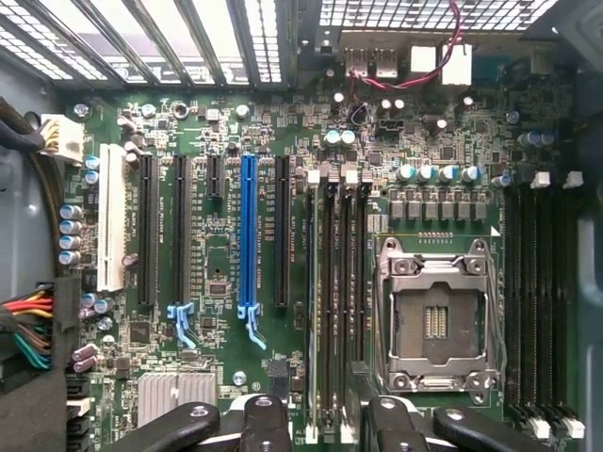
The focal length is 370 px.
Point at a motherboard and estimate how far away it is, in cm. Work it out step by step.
Pixel: (262, 244)
Edge pixels: (71, 274), (570, 258)
Size in pixels = sqrt((570 - 71)**2 + (274 - 258)**2) = 499 px
Real size ~ 31.3 cm
Distance = focal length * real size / size in pixels = 370 * 31.3 / 499 = 23.2 cm
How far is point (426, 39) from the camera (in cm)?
20.3
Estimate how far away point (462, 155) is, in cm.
23.4
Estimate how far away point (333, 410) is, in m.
0.23
